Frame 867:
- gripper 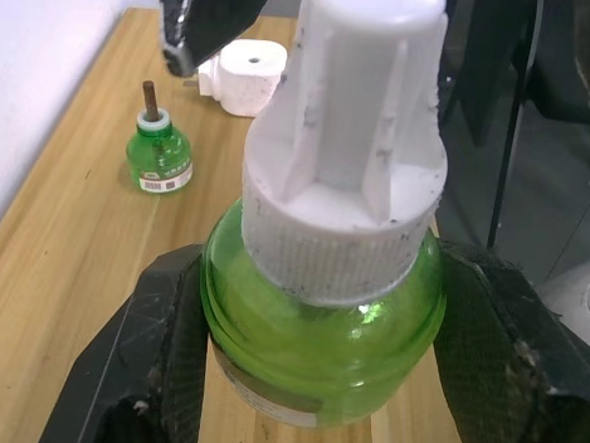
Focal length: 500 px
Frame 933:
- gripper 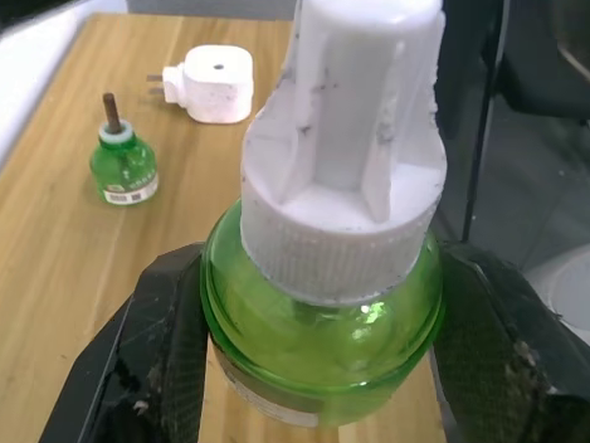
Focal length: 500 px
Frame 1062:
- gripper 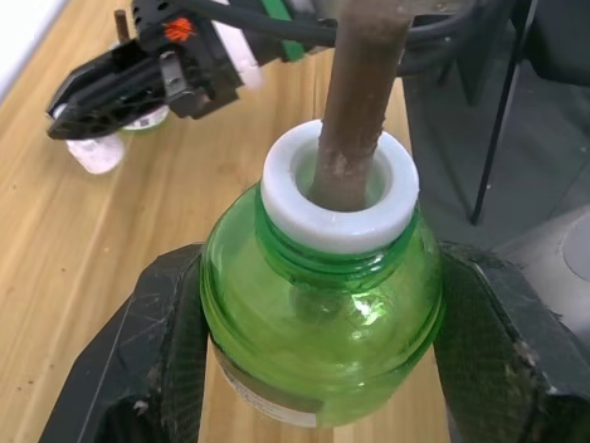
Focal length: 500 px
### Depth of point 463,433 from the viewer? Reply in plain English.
79 mm, roughly.

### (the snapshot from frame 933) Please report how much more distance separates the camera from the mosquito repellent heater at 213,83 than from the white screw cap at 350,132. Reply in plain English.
327 mm farther.

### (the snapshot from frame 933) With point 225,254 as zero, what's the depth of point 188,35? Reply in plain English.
Point 188,35 sits 417 mm further back.

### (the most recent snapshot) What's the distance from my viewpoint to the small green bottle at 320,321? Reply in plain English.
74 mm from the camera.

